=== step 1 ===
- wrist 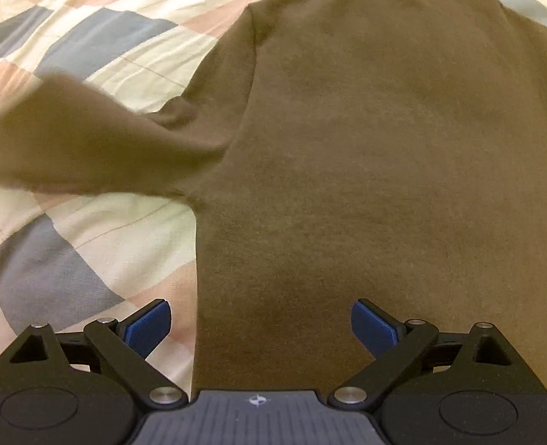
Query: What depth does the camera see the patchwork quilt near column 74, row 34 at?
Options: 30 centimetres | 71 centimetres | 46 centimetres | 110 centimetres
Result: 30 centimetres
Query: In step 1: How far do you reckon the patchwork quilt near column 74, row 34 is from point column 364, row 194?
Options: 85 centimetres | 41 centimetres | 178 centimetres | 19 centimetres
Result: 41 centimetres
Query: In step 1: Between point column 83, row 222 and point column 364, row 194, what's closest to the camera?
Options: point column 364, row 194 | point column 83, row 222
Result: point column 364, row 194
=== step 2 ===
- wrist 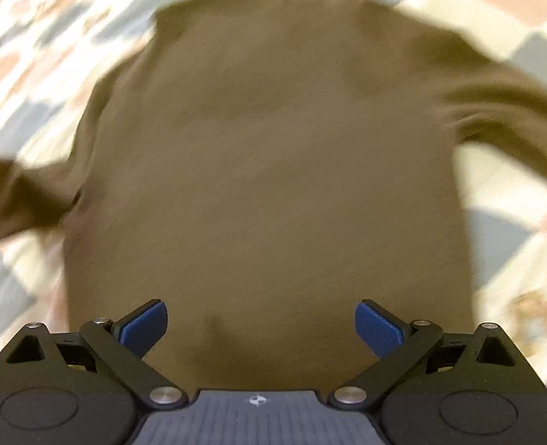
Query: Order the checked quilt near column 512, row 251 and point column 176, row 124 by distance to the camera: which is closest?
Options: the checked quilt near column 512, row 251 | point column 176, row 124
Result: the checked quilt near column 512, row 251
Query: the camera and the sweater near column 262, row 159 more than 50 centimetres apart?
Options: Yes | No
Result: No
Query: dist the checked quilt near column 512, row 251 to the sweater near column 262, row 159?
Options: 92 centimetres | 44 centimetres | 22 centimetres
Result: 22 centimetres
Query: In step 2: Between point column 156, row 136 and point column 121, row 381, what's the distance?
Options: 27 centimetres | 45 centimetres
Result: 27 centimetres
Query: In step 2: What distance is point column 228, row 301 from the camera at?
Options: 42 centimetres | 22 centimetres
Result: 22 centimetres
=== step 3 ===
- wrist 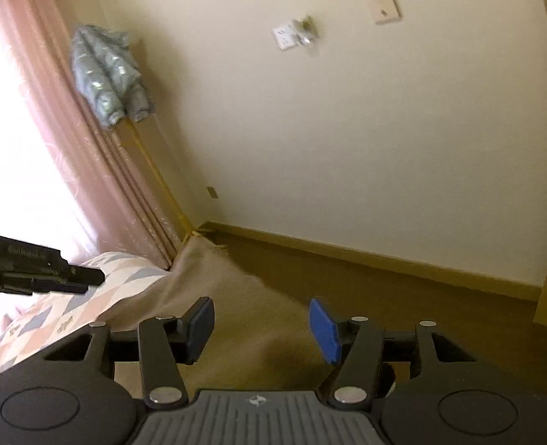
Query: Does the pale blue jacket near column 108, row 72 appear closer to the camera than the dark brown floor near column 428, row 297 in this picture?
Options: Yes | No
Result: No
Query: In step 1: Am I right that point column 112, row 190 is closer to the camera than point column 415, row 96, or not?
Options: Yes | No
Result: No
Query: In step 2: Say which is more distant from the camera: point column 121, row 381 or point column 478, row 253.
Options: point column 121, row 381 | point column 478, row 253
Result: point column 478, row 253
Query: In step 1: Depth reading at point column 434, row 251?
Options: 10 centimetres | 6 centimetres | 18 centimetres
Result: 18 centimetres
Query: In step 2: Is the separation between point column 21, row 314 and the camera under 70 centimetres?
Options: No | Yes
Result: Yes
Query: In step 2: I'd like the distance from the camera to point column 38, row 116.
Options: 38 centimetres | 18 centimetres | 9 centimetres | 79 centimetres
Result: 38 centimetres
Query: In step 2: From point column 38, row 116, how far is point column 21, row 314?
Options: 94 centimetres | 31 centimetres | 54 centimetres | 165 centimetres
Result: 31 centimetres
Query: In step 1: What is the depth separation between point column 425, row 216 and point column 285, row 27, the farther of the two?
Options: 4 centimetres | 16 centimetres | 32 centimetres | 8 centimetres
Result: 4 centimetres
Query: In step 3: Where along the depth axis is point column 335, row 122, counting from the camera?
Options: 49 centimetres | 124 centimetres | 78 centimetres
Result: 124 centimetres
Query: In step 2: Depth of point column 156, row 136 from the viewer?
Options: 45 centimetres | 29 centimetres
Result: 29 centimetres
